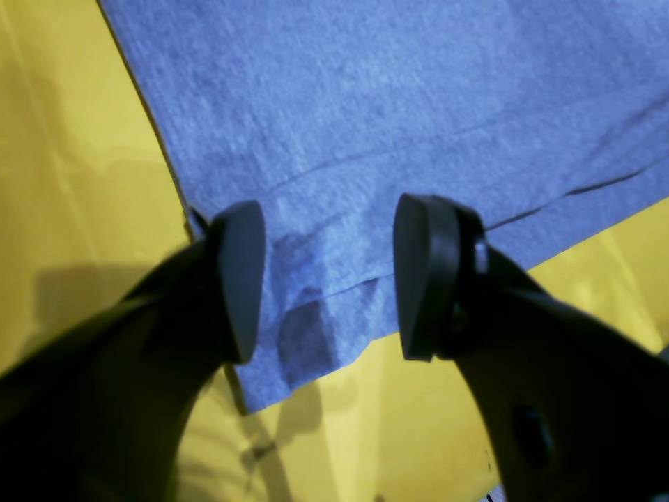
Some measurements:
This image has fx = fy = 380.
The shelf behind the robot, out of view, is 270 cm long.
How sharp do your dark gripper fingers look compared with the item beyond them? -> Blurrier, especially toward the bottom corners.
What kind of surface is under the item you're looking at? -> It is lying on a smooth, slightly shiny yellow surface.
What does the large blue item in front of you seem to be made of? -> It seems to be made of soft fabric.
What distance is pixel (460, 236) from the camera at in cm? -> 8.5
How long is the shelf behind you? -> The shelf behind me is 270 cm long.
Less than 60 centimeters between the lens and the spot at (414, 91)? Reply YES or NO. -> YES
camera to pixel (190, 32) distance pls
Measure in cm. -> 21.9
